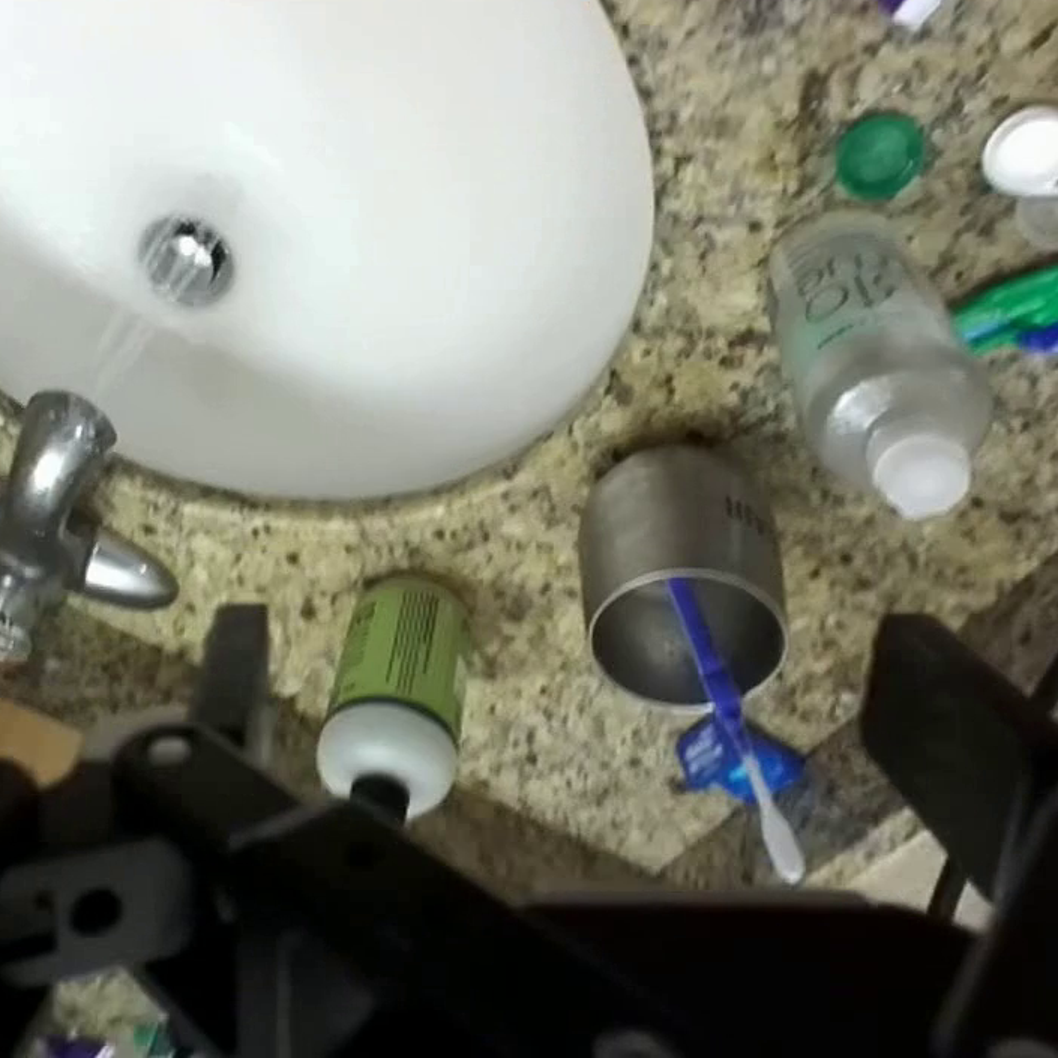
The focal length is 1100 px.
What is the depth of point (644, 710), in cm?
62.2
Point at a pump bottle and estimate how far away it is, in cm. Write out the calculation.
Pixel: (399, 668)
Opposite edges: (335, 677), (461, 711)
Size in the image = sqrt((461 - 335)^2 + (711 - 677)^2) = 131 px
Real size ≈ 6.4 cm
Depth = focal length * real size / size in the image = 1100 * 6.4 / 131 = 53.7 cm
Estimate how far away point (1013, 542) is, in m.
0.520
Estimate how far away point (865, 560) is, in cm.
54.1
